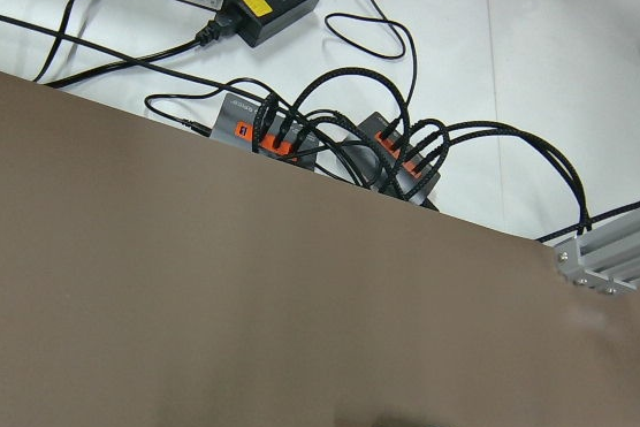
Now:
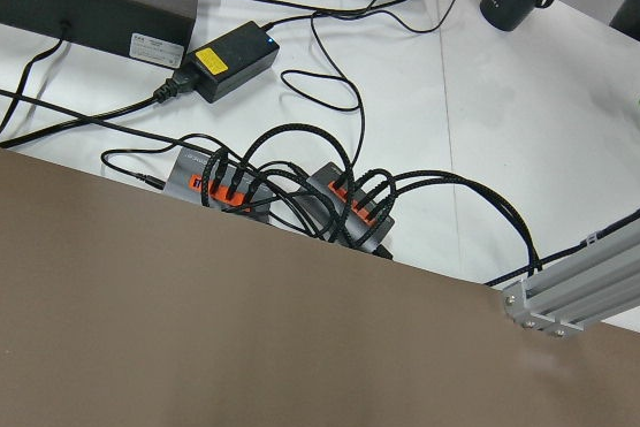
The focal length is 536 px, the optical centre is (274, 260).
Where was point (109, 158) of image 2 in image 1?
[153, 103]
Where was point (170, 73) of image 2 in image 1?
[212, 14]
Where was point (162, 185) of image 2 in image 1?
[208, 132]
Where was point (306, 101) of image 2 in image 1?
[350, 48]
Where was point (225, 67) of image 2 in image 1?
[269, 9]
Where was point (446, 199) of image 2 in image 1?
[490, 153]
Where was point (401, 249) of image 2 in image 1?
[445, 203]
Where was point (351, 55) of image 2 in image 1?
[396, 0]
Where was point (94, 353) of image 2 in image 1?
[153, 300]
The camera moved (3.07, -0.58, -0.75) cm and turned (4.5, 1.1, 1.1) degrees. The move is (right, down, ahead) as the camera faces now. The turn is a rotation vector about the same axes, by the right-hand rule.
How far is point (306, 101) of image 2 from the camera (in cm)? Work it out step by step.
Match in image 1: (350, 48)
Lens distortion: small
Corrected for the turn = (350, 48) rotated by (-4.5, -1.1, -1.1) degrees = (334, 94)
Disparity in x = 334 - 306 = 28 px
Pixels from centre = 334 - 274 = 60 px
Depth = (focal length * move right - pixels from centre * move ahead) / disparity = (536 * 3.07 - 60 * (-0.75)) / 28 = (1645.52 - (-45)) / 28 = 1690.52 / 28 = 60.4 cm
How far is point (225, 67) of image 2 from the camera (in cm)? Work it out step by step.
Match in image 1: (269, 9)
Lens distortion: small
Corrected for the turn = (269, 9) rotated by (-4.5, -1.1, -1.1) degrees = (255, 59)
Disparity in x = 255 - 225 = 30 px
Pixels from centre = 255 - 274 = -19 px
Depth = (focal length * move right - pixels from centre * move ahead) / disparity = (536 * 3.07 - (-19) * (-0.75)) / 30 = (1645.52 - 14.25) / 30 = 1631.27 / 30 = 54.4 cm
